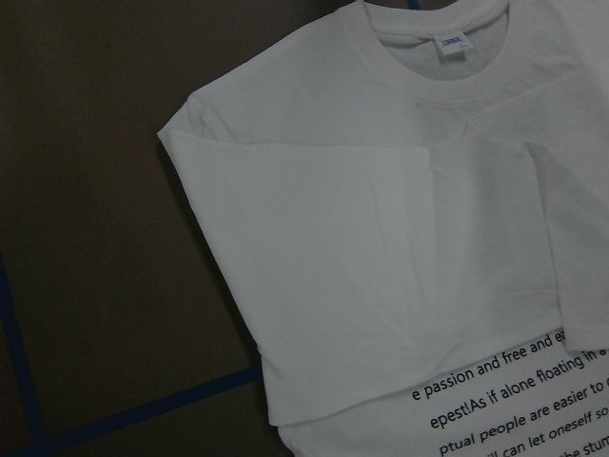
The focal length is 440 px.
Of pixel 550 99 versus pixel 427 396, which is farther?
pixel 550 99

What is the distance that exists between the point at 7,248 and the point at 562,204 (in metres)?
0.452

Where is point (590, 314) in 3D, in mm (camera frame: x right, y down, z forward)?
(239, 70, 369)

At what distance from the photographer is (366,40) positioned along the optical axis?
39.7 cm

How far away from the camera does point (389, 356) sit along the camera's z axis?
13.29 inches

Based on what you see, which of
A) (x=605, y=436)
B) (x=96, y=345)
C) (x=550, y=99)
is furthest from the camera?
(x=550, y=99)

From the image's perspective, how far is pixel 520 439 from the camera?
34.1 centimetres

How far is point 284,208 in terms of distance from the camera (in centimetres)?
35.5

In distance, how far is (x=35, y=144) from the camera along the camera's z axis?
34.4 centimetres

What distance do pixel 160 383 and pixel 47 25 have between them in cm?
30.4

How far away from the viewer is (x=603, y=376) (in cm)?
35.7

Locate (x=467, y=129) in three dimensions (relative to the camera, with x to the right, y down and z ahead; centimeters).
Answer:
(14.4, -9.0, 39.3)

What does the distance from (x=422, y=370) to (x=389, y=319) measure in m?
0.045

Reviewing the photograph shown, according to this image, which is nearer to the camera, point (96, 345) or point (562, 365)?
point (96, 345)

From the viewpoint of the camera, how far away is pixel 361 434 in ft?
1.063

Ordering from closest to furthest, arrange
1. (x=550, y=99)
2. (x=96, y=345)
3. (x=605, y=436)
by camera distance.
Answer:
(x=96, y=345), (x=605, y=436), (x=550, y=99)

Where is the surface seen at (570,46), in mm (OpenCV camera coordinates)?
(257, -179, 426)

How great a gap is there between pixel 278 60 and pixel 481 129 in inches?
7.44

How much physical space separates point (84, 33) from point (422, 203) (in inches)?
12.42

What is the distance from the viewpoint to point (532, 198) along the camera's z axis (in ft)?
1.265

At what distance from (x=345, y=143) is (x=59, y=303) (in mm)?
254

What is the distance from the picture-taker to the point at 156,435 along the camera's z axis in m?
0.312
